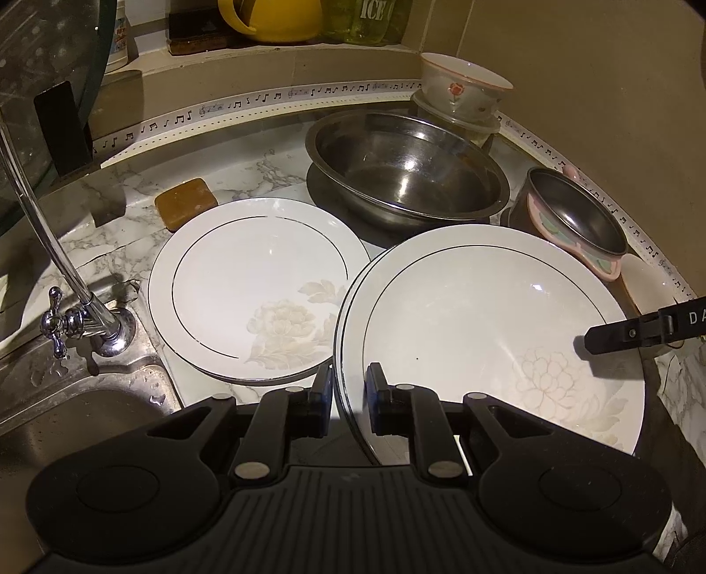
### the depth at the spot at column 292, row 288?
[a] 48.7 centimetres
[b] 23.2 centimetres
[b]

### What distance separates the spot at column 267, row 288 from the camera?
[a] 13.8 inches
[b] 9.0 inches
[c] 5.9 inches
[b]

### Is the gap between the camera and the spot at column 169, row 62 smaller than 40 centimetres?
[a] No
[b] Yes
[b]

